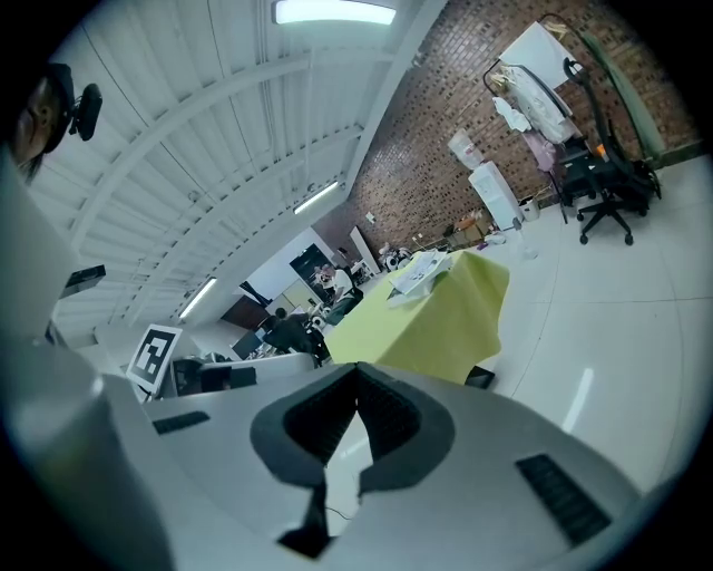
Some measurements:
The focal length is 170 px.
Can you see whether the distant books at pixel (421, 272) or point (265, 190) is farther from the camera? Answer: The farther one is point (265, 190).
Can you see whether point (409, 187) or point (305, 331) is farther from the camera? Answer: The farther one is point (409, 187).
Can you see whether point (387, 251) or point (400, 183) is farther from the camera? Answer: The farther one is point (387, 251).
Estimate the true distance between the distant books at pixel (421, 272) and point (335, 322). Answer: Around 2.14 m.
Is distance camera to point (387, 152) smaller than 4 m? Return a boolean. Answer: true
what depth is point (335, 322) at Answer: I'd say 2.52 m.
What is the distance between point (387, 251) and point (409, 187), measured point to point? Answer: They're about 2.00 m apart.
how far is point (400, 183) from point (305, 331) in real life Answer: About 3.12 m, straight-line.
